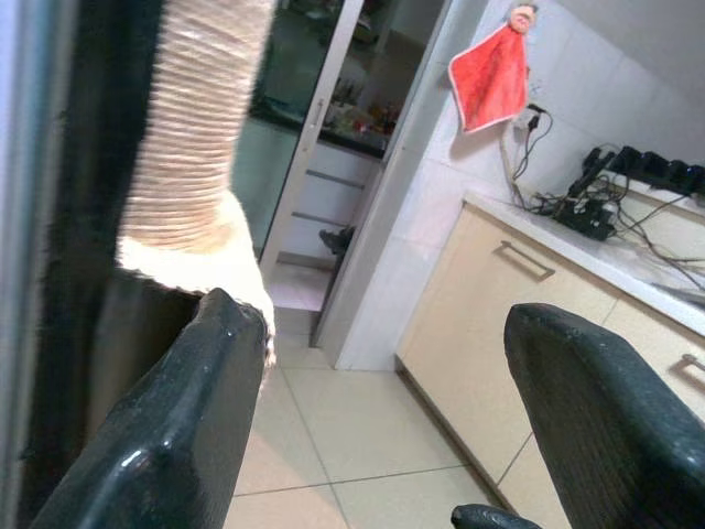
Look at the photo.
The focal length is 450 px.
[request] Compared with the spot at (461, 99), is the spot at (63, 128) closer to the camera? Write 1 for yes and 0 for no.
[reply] 1
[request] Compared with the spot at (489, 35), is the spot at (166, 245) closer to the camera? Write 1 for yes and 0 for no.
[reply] 1
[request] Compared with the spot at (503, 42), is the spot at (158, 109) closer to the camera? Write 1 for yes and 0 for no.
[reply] 1
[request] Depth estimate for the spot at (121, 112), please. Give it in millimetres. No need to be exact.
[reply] Approximately 83mm
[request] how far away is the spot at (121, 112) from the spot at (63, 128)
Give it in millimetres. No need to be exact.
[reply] Approximately 11mm
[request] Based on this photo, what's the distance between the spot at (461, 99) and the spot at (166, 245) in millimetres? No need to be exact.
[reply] Approximately 1234mm
